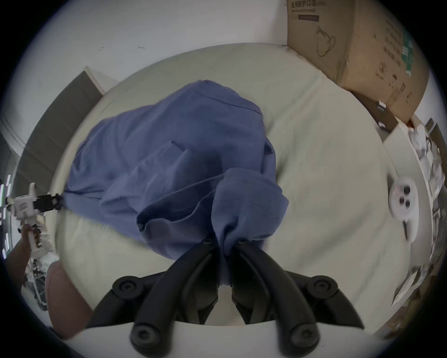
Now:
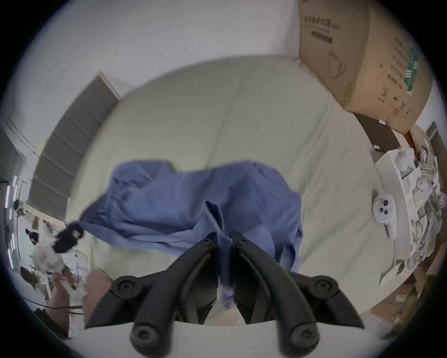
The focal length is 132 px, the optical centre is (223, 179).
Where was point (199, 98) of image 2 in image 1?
[167, 79]
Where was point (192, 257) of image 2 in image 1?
on the gripper
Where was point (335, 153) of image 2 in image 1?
[332, 122]
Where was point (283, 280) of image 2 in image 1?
on the gripper
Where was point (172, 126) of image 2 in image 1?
[133, 106]
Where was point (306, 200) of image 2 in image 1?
[291, 183]
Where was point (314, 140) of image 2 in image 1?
[300, 105]
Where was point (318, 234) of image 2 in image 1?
[314, 245]
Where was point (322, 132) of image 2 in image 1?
[311, 99]
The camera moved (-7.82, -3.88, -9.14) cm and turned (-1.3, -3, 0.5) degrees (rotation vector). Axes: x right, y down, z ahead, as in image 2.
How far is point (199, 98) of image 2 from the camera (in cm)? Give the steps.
Same point in image 1: (167, 79)
Lens distortion: too large to triangulate
Depth by eye ≈ 41.4 cm
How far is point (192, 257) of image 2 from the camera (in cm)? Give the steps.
Same point in image 1: it moves with the camera, so can't triangulate
Depth by eye ≈ 6.9 cm
